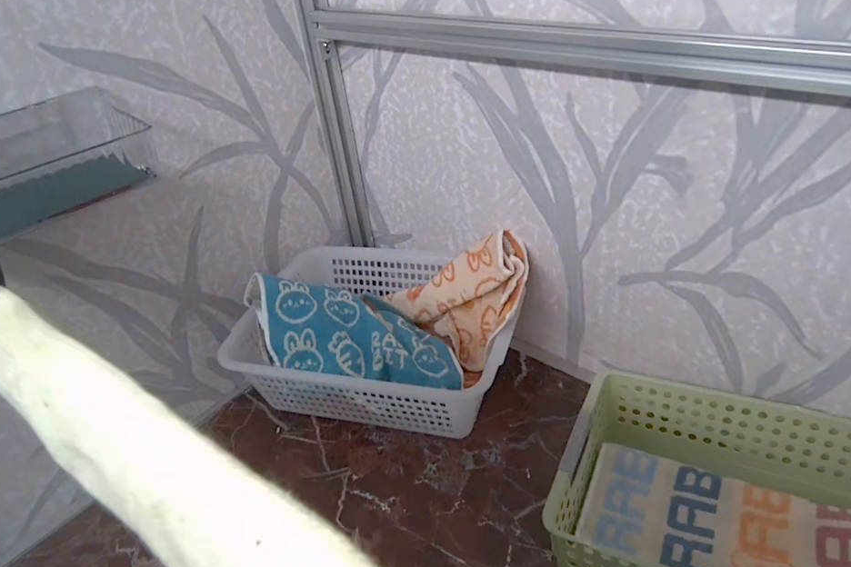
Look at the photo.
the white basket at x=375, y=272 z-depth: 36in
longest side of the blue bunny towel at x=338, y=333: 10in
closer to camera (the blue bunny towel at x=338, y=333 vs the fabric at x=265, y=563): the fabric
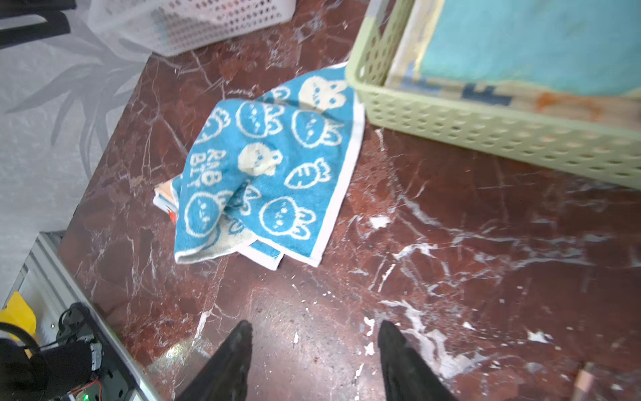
the green basket at x=457, y=119 z-depth: 7in
